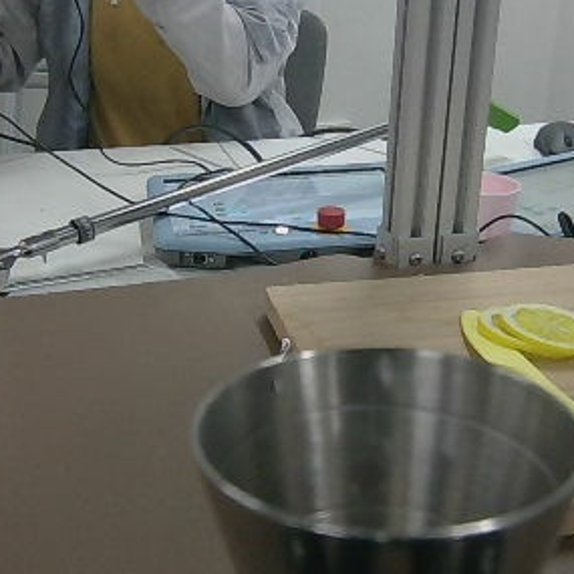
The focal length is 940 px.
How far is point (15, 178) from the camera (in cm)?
115.3
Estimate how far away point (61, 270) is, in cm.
87.7
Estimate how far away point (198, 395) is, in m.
0.499
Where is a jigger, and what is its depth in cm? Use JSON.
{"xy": [389, 486], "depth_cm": 14.2}
